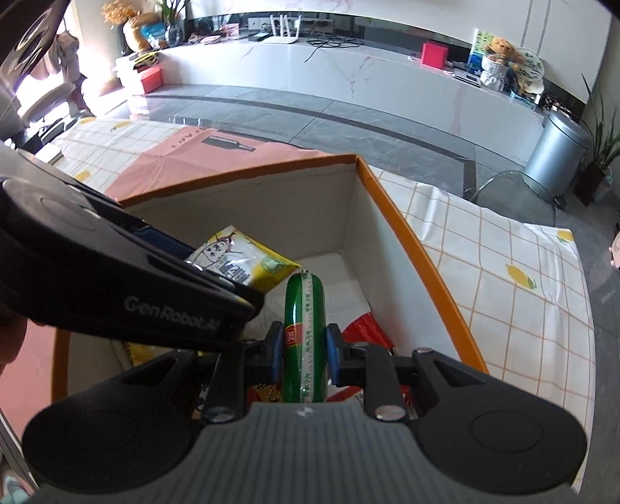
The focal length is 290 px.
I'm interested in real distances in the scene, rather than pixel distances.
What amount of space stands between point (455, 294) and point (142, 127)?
60.7 cm

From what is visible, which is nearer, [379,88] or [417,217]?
[417,217]

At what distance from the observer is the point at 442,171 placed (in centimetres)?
107.3

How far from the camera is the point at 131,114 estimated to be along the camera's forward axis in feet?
5.001

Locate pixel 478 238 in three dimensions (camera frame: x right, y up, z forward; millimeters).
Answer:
(209, 29, 307)

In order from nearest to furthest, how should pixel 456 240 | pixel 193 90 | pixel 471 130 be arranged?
pixel 456 240, pixel 471 130, pixel 193 90

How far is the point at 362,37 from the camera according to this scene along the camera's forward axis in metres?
1.307

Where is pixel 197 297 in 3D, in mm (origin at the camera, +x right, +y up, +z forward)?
(-32, -10, 81)

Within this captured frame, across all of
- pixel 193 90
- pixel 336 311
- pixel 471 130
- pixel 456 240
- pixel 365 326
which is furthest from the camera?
pixel 193 90

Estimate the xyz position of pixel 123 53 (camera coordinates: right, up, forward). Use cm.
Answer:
(-163.6, 186.3, 169.2)

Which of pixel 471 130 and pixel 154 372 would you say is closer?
pixel 154 372

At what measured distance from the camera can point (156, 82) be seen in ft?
5.603

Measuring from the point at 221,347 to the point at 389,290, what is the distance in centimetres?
14.1

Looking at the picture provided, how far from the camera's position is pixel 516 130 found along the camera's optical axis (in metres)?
1.062

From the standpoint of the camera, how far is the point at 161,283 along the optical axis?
70 mm

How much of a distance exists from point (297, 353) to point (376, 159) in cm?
110.9

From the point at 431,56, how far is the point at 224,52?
1222mm

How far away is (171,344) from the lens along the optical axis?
78mm

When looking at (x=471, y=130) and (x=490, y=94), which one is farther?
(x=471, y=130)

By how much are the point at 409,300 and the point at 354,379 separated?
0.314ft

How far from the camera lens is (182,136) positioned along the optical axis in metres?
0.432

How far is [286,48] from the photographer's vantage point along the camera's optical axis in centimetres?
127.9

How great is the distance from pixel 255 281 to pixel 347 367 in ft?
0.265
